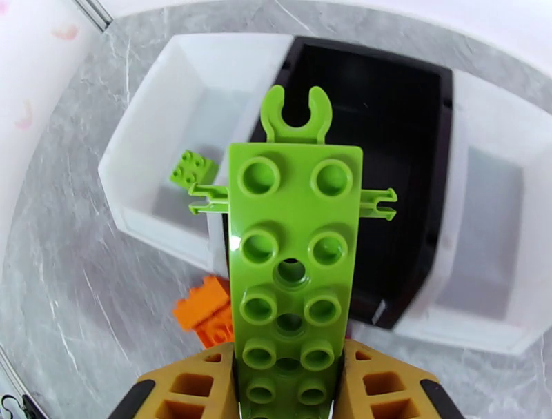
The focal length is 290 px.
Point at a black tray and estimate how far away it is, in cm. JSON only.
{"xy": [415, 138], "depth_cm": 22.6}
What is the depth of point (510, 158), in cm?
19.6
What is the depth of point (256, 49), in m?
0.20
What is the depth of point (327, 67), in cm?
19.8
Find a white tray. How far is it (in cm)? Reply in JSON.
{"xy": [128, 185], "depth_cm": 22.1}
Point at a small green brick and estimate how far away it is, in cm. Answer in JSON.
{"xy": [191, 168], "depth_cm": 24.0}
